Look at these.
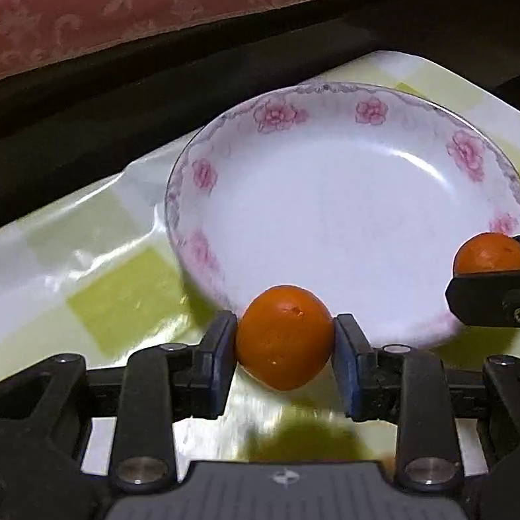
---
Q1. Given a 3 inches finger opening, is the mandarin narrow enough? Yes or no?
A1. yes

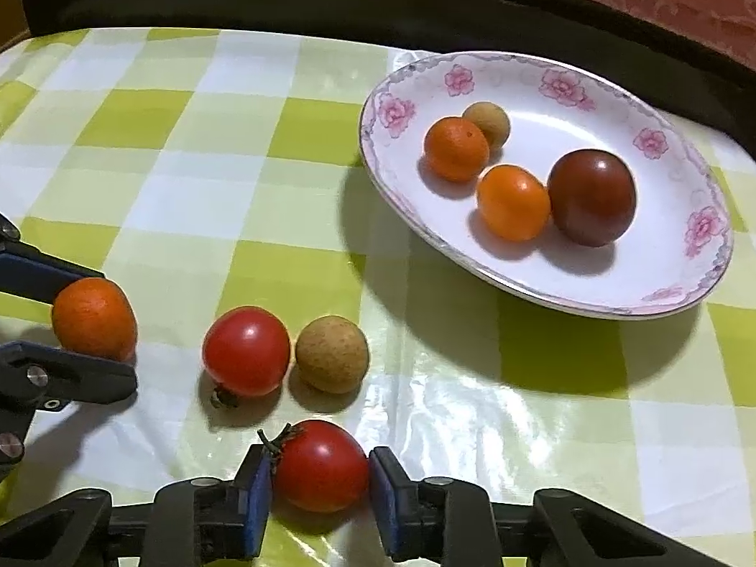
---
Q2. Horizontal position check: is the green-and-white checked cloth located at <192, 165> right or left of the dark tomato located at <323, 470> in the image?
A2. left

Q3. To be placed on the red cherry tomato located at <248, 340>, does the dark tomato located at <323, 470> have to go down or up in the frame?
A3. up

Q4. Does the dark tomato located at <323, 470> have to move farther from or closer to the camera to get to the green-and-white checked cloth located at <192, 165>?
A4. farther

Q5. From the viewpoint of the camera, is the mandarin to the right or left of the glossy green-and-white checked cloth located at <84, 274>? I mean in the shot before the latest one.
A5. right

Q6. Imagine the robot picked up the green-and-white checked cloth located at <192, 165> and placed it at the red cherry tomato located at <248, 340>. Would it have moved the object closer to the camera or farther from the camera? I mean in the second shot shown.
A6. closer

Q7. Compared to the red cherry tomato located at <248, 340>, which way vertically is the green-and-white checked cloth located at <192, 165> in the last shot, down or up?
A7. up

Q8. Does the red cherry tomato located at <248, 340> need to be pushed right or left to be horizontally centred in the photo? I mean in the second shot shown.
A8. right

